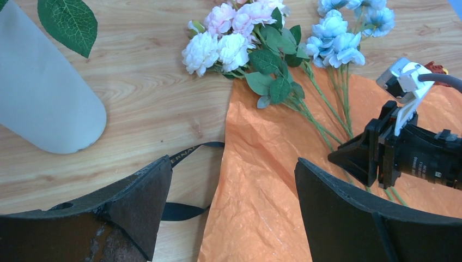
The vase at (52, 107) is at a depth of 236 mm.
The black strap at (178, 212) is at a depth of 328 mm.
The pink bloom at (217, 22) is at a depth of 399 mm.
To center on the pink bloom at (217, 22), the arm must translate left.
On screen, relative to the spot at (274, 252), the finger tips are higher.
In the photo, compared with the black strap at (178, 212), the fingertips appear higher.
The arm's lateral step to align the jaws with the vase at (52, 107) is 185 mm to the left.
